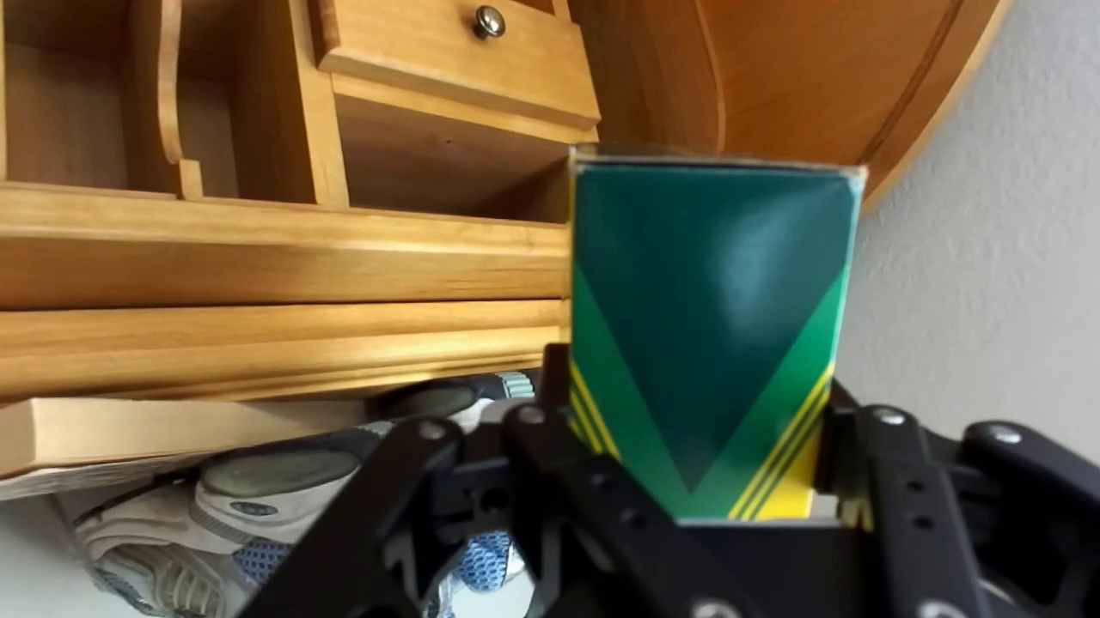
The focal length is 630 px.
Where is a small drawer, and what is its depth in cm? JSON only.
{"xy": [402, 44], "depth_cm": 37.0}
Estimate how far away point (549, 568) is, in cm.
10.7
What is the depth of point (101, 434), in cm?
19.9
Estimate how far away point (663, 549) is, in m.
0.080
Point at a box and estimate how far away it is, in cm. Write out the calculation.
Location: (711, 237)
Edge pixels: (572, 327), (835, 347)
Size in pixels = sqrt((835 - 572)**2 + (347 - 327)**2) = 264 px
Real size ~ 5.3 cm
Distance from the camera = focal length * real size / size in pixels = 630 * 5.3 / 264 = 12.6 cm
